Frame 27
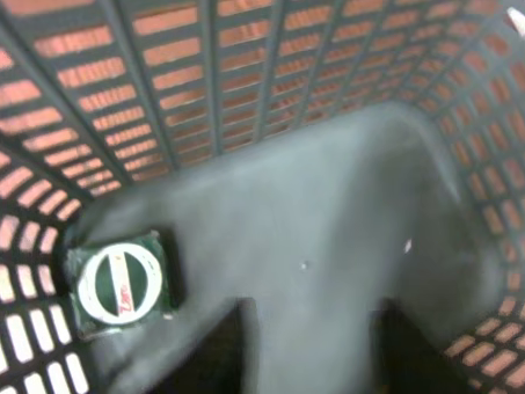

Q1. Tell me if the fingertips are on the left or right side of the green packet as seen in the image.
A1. right

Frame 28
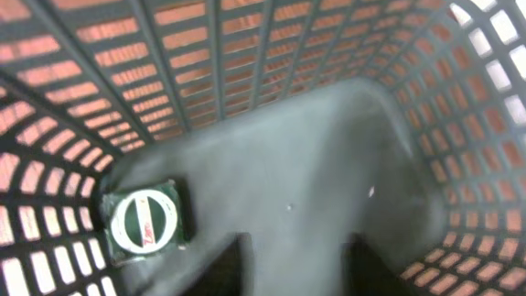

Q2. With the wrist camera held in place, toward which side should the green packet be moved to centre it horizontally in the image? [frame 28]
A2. right

